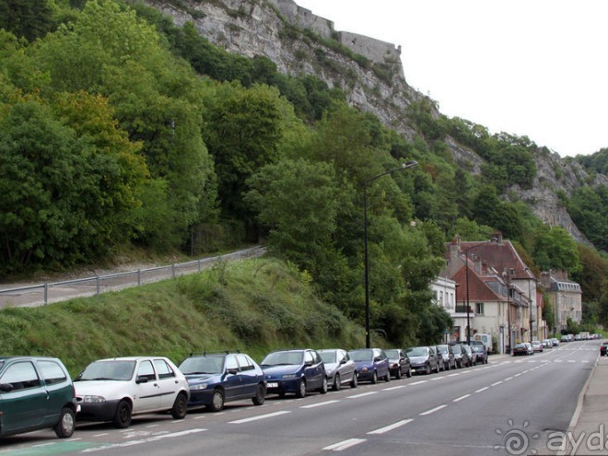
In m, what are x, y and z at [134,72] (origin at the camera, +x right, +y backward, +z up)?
(-10.58, -48.40, 9.69)

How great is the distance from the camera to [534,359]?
2425 inches

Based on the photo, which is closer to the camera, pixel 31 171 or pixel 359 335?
pixel 31 171

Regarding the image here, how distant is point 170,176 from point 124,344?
23169mm

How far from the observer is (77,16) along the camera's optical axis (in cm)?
5620

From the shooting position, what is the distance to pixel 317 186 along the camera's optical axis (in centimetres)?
4677

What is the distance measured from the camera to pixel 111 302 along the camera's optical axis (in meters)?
27.0

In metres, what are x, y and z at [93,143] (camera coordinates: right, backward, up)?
(-10.27, -37.95, 4.13)

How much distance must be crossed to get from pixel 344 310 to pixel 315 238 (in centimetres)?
476

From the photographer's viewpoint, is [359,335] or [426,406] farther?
[359,335]

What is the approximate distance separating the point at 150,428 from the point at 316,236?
31821 mm

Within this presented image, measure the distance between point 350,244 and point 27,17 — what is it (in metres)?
46.7

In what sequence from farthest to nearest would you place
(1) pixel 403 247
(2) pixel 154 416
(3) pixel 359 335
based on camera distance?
(1) pixel 403 247 → (3) pixel 359 335 → (2) pixel 154 416

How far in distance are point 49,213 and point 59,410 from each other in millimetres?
20094

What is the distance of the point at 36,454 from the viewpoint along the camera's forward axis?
40.1 ft

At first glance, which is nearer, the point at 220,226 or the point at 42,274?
the point at 42,274

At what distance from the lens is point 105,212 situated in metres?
36.9

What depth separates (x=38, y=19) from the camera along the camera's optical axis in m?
78.9

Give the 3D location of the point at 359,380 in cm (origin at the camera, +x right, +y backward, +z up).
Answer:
(237, -3322, -650)

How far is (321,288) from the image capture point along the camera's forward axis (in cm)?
4654

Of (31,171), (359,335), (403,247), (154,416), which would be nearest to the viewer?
(154,416)

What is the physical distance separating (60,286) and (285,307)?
43.7ft

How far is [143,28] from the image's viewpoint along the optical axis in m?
55.5
